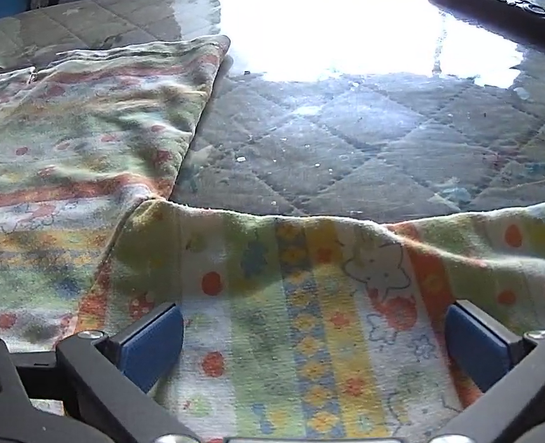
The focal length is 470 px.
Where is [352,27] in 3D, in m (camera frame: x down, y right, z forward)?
(-0.160, 0.064, 0.363)

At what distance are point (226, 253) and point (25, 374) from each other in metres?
0.107

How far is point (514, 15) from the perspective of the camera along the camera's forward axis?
1.164ft

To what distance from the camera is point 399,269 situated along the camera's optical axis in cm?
17.0

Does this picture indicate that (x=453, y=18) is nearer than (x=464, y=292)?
No

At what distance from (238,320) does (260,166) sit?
0.305 feet

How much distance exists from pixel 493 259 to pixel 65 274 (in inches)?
6.82

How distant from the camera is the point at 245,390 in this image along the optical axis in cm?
14.8

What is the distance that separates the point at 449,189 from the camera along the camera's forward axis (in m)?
0.213

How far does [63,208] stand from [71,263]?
0.145 feet

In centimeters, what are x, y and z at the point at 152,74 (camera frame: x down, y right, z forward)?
(-10.3, -8.7, 31.7)

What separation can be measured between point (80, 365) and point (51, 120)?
0.261 m

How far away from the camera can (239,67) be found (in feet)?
1.050

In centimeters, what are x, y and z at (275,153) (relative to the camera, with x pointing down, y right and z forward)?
(-3.5, 0.2, 24.3)

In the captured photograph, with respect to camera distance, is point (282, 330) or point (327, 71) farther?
point (327, 71)

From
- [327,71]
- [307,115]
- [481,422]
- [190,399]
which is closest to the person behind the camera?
[481,422]

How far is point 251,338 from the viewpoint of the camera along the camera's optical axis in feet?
0.529

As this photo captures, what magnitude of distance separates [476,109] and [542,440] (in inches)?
9.81

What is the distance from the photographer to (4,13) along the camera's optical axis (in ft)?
4.317

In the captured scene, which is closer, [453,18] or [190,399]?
[190,399]

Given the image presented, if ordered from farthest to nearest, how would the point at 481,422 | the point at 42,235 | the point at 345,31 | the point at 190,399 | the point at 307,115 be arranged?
the point at 345,31
the point at 307,115
the point at 42,235
the point at 190,399
the point at 481,422

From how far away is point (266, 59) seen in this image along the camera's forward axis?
1.071ft

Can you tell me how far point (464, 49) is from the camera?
12.79 inches
